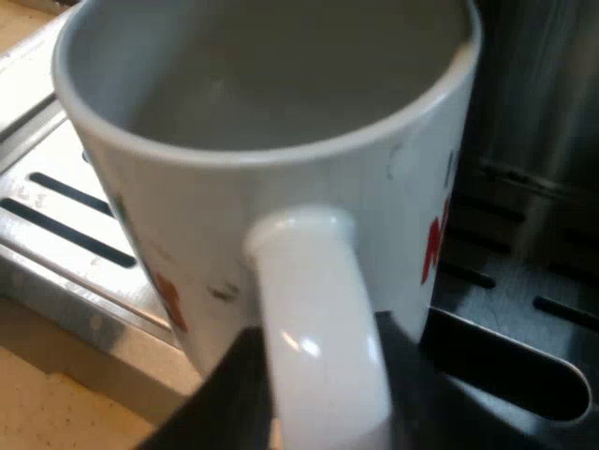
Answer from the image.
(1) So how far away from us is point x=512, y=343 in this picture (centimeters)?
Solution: 17.5 cm
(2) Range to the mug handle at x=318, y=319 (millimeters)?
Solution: 86 mm
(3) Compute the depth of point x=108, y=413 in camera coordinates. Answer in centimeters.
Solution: 22.3 cm
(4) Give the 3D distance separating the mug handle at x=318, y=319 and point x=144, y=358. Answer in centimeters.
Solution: 11.6 cm
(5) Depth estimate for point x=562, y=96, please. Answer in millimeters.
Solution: 186 mm
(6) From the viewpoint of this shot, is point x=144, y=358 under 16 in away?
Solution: Yep
